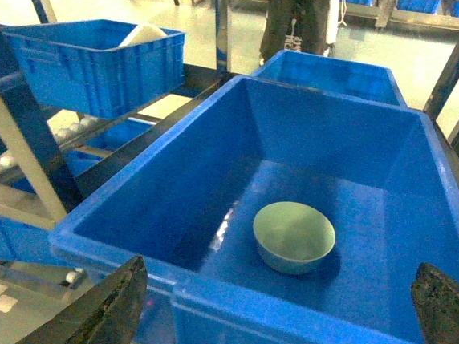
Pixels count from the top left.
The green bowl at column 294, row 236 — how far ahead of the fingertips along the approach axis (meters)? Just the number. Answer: 0.347
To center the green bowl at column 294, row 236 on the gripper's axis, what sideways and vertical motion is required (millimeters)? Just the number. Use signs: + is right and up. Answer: (53, -248)
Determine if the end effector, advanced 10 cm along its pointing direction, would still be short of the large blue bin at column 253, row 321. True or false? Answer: False.
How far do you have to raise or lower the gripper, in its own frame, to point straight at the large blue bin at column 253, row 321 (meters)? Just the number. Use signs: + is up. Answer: -0.101
